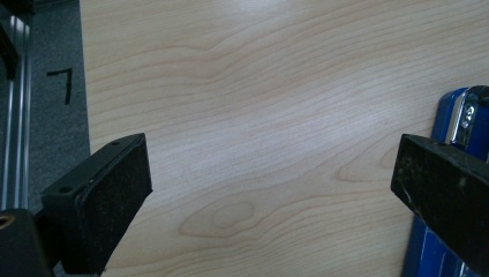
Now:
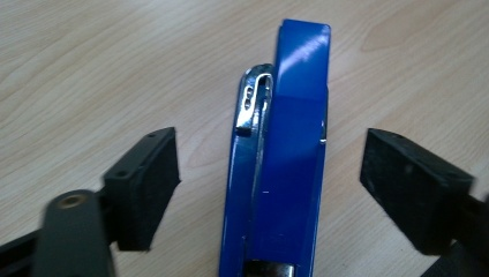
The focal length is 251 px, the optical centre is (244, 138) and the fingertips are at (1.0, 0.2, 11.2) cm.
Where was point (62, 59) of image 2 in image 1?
[271, 36]
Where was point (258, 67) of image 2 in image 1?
[479, 89]
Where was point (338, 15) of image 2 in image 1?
out of view
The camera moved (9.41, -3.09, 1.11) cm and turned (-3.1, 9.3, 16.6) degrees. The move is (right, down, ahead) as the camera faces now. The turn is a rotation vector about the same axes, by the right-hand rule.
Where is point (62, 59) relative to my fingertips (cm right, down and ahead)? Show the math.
Same point in image 1: (271, 36)
Lens distortion: small
With the camera's turn undone = (271, 36) rotated by (3.1, -9.3, -16.6) degrees = (198, 22)
Disparity in x = 198 - 62 = 136 px
Pixels from centre = 198 - 244 = -46 px
Depth = (focal length * move right - pixels from centre * move ahead) / disparity = (251 * 9.41 - (-46) * 1.11) / 136 = (2361.91 - (-51.06)) / 136 = 2412.97 / 136 = 17.7 cm
Right of the camera ~ -13.0 cm
Down from the camera ~ -5.7 cm
From the fingertips = (right, down, depth) - fingertips = (-13.0, -5.7, 17.7) - (1.0, 0.2, 11.2) = (-14.0, -5.9, 6.5) cm
Between the fingers? no
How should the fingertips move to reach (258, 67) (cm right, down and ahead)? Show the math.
Same point in image 1: (479, 89)
Lens distortion: small
With the camera's turn undone = (479, 89) rotated by (3.1, -9.3, -16.6) degrees = (394, 28)
Disparity in x = 394 - 258 = 136 px
Pixels from centre = 394 - 244 = 150 px
Depth = (focal length * move right - pixels from centre * move ahead) / disparity = (251 * 9.41 - 150 * 1.11) / 136 = (2361.91 - 166.5) / 136 = 2195.41 / 136 = 16.1 cm
Right of the camera = (x - centre x) * depth / focal length = (258 - 244) * 16.1 / 251 = 0.9 cm
Down from the camera = (y - centre y) * depth / focal length = (67 - 138) * 16.1 / 251 = -4.6 cm
From the fingertips = (right, down, depth) - fingertips = (0.9, -4.6, 16.1) - (1.0, 0.2, 11.2) = (-0.1, -4.8, 4.9) cm
Between the fingers? no
